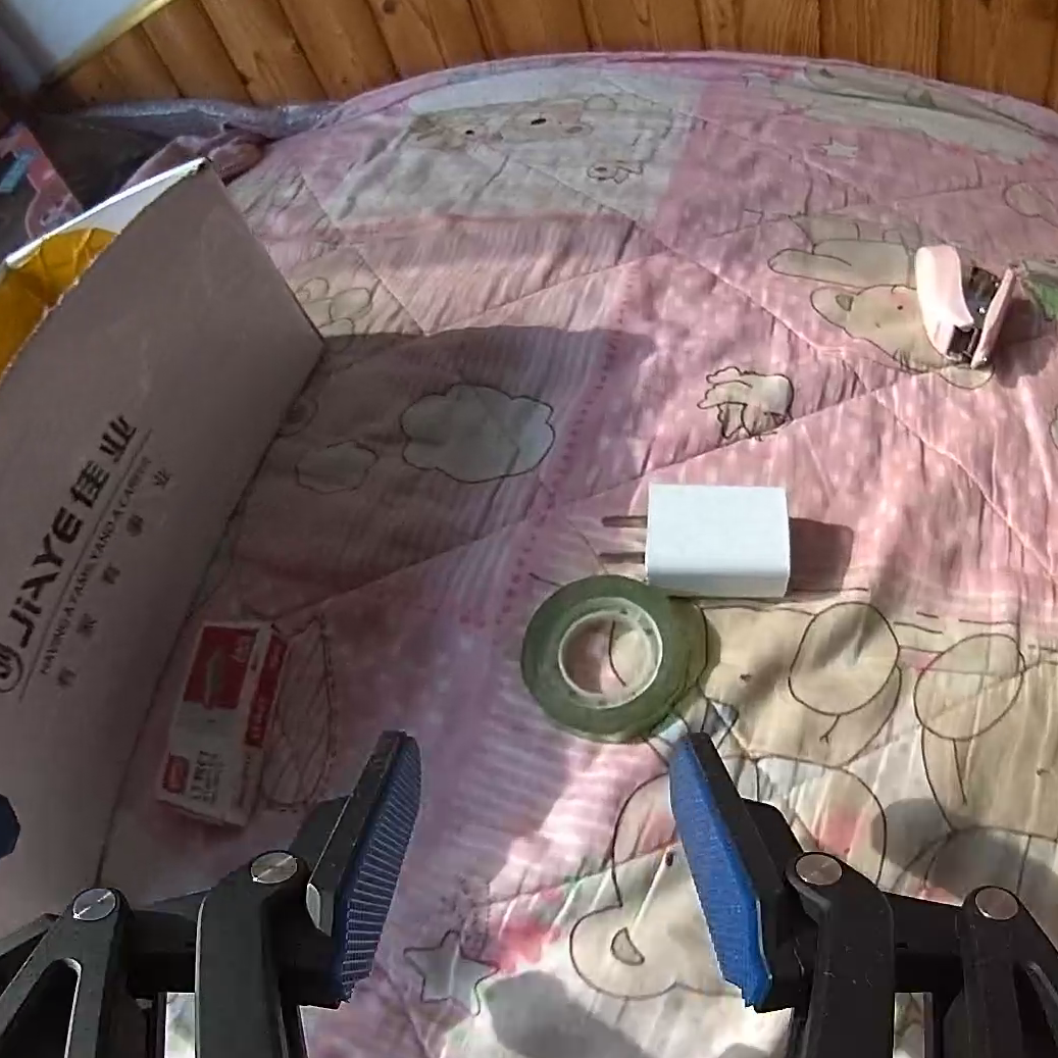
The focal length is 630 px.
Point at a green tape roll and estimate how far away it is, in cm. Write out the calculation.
Position in the image: (605, 716)
Edge pixels: (558, 724), (654, 588)
Size in the image = sqrt((654 - 558)^2 + (724 - 588)^2) = 166 px
Real size: about 4.9 cm
Depth = focal length * real size / size in the image = 630 * 4.9 / 166 = 18.6 cm
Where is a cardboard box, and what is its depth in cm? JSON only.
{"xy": [61, 546], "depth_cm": 17.1}
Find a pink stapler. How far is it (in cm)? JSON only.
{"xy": [962, 301], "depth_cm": 18.9}
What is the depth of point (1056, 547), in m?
0.162
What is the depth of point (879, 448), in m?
0.194
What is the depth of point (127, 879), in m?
0.189
